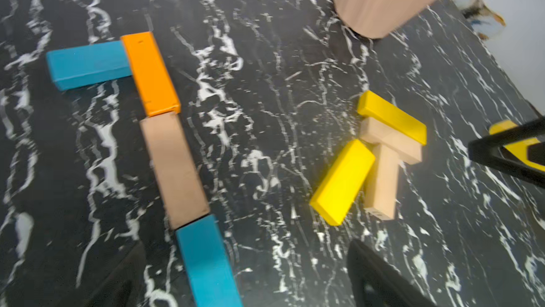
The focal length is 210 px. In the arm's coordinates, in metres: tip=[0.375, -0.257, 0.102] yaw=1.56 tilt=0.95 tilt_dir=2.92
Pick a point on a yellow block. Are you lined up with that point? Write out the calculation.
Yellow block: pixel (335, 195)
Where the gripper would land, going straight down: (219, 247)
Error right in the picture ≈ 0.111 m
Error up in the picture ≈ 0.041 m
Picture right, in the arm's axes = (cos(yaw), sin(yaw)) = (cos(1.56), sin(1.56)) = (0.011, 1.000)
Picture up, in the arm's axes = (-sin(yaw), cos(yaw)) = (-1.000, 0.011)
Move = error right × picture right + error up × picture up = 0.111 × (0.011, 1.000) + 0.041 × (-1.000, 0.011) = (-0.040, 0.111) m
Goal = tip + move = (0.375, -0.257) + (-0.040, 0.111) = (0.335, -0.146) m
Length of the move = √((-0.040)² + 0.111²) = 0.118 m
Lined up (within 0.02 m)? 0.118 ≥ 0.02, so no
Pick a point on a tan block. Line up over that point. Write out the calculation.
Tan block: pixel (177, 178)
Where the gripper would land, going straight down: (219, 247)
Error right in the picture ≈ -0.037 m
Error up in the picture ≈ 0.048 m
Picture right, in the arm's axes = (cos(yaw), sin(yaw)) = (cos(1.56), sin(1.56)) = (0.011, 1.000)
Picture up, in the arm's axes = (-sin(yaw), cos(yaw)) = (-1.000, 0.011)
Move = error right × picture right + error up × picture up = -0.037 × (0.011, 1.000) + 0.048 × (-1.000, 0.011) = (-0.048, -0.036) m
Goal = tip + move = (0.375, -0.257) + (-0.048, -0.036) = (0.327, -0.293) m
Length of the move = √((-0.048)² + (-0.036)²) = 0.060 m
Lined up before moving (within 0.02 m)? 0.060 ≥ 0.02, so no
